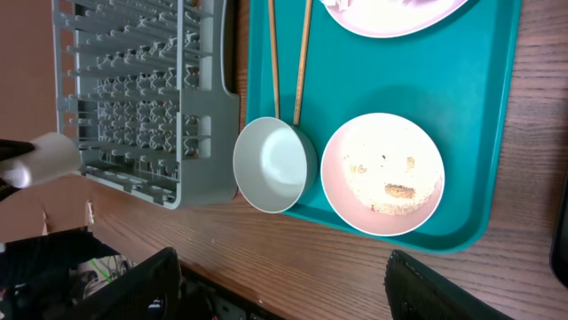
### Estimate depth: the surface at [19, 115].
Roughly 70 cm.

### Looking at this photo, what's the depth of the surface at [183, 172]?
Roughly 39 cm.

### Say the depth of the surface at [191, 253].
Roughly 56 cm.

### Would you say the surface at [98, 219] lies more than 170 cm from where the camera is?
No.

